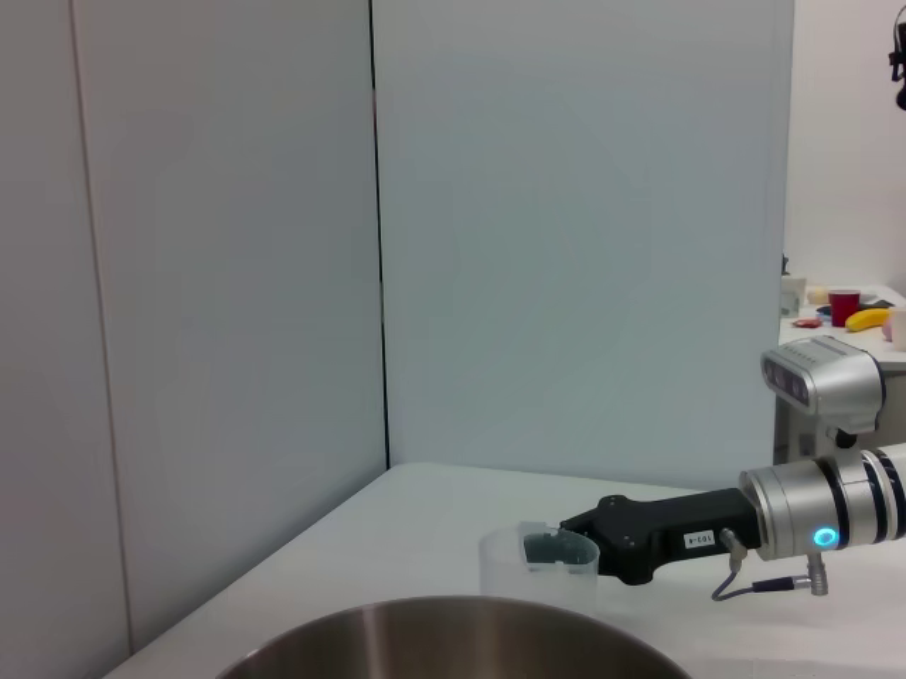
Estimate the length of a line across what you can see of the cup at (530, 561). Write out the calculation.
Physical size ≈ 7.4 cm
Edges: (479, 552), (597, 575)
Size in pixels = √((597 − 479)² + (575 − 552)²) = 120 px
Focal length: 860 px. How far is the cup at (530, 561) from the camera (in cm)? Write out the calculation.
Distance = focal length × physical size ÷ size in pixels = 860 × 7.4 ÷ 120 = 53.0 cm
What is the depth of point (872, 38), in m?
2.277
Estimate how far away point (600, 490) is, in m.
0.857
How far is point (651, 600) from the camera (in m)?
0.631
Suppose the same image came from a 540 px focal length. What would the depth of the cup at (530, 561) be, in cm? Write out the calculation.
Distance = focal length × physical size ÷ size in pixels = 540 × 7.4 ÷ 120 = 33.3 cm
